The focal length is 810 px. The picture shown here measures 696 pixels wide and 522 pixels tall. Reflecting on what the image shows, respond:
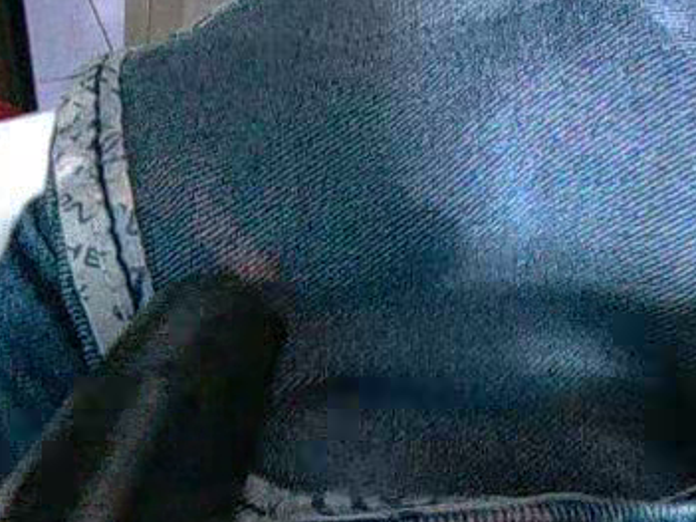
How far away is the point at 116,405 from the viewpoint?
72mm

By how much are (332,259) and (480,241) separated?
19mm

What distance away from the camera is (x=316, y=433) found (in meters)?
0.097

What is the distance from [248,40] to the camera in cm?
11.5

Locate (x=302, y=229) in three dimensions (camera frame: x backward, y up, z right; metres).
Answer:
(-0.104, 0.004, -0.006)

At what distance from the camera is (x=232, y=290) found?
0.327 feet

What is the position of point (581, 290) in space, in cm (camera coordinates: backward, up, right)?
(-10.2, -0.4, 3.1)

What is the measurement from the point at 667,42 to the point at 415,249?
0.143ft

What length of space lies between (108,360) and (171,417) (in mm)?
14

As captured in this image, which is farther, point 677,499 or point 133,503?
point 677,499

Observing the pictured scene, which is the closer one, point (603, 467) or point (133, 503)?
point (133, 503)

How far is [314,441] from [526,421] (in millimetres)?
26

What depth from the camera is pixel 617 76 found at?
4.03 inches

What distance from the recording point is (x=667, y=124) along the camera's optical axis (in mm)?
101

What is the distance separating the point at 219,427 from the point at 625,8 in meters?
0.074

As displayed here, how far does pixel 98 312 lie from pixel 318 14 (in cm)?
5.0

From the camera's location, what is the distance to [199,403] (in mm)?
79

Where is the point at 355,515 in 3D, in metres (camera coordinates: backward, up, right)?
(-0.088, -0.028, 0.001)

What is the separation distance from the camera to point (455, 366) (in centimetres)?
10.0

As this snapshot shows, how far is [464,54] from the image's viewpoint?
0.106m
